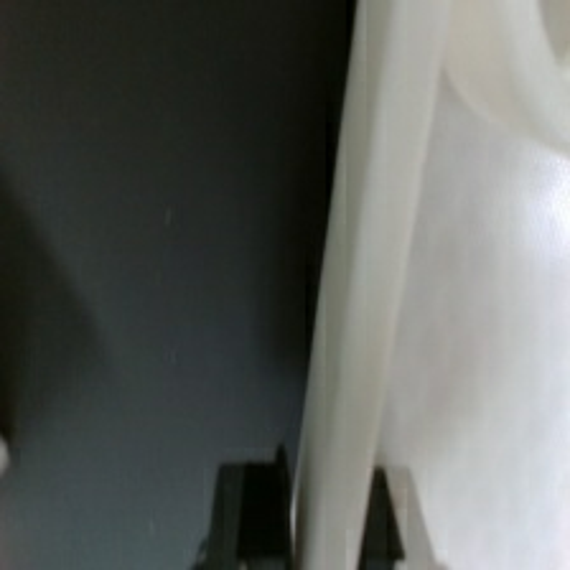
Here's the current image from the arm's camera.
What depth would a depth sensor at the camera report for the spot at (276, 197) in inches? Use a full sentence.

The picture puts the spot at (276, 197) at a depth of 4.1 inches.

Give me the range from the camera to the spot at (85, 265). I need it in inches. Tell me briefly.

The spot at (85, 265) sits 4.3 inches from the camera.

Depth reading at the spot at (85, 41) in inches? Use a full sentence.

As far as I can tell, the spot at (85, 41) is 3.9 inches from the camera.

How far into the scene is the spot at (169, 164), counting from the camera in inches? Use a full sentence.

The picture puts the spot at (169, 164) at a depth of 4.1 inches.

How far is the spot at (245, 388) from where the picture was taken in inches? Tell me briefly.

The depth of the spot at (245, 388) is 4.4 inches.

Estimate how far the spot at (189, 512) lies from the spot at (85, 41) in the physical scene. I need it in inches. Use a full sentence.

A straight line from the spot at (85, 41) to the spot at (189, 512) would be 3.0 inches long.

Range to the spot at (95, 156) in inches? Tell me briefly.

The depth at the spot at (95, 156) is 4.1 inches.

